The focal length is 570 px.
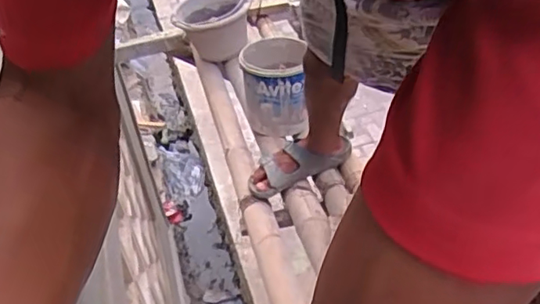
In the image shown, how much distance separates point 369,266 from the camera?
217mm

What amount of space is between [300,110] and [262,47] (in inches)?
7.09

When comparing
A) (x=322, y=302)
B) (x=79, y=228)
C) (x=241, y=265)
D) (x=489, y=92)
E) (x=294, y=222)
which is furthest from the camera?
(x=241, y=265)

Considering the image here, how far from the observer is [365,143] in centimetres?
125.0

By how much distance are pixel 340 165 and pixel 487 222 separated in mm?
1108

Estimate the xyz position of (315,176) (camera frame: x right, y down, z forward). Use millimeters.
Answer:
(102, 56, 1302)

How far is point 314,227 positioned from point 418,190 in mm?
953

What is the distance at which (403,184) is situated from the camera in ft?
0.688

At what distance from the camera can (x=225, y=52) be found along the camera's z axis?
1.691m

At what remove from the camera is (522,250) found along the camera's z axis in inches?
7.93

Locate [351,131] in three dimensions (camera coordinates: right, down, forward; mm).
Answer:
(181, -46, 1267)

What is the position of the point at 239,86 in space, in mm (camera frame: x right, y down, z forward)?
(-89, -188, 1643)

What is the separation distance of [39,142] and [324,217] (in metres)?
0.857

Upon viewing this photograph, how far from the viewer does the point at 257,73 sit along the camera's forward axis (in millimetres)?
1294

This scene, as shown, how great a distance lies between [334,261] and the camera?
0.241 metres

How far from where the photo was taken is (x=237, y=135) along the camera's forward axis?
4.638 feet

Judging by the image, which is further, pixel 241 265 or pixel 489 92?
pixel 241 265

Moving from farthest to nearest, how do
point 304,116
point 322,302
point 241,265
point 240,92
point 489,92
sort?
point 241,265, point 240,92, point 304,116, point 322,302, point 489,92

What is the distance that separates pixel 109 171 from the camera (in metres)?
0.387

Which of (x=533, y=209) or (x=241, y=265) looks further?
(x=241, y=265)

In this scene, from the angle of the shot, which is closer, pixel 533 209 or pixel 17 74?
pixel 533 209

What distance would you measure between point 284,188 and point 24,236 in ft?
3.047

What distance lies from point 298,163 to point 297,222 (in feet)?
0.436
